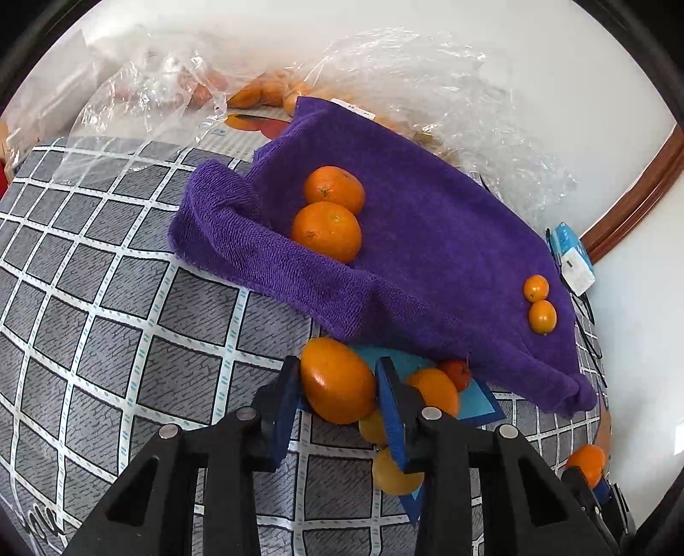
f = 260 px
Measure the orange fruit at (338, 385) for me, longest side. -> 42 millimetres
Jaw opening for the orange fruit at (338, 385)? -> 29 millimetres
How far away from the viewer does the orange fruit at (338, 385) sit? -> 104 millimetres
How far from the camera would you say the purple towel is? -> 204 millimetres
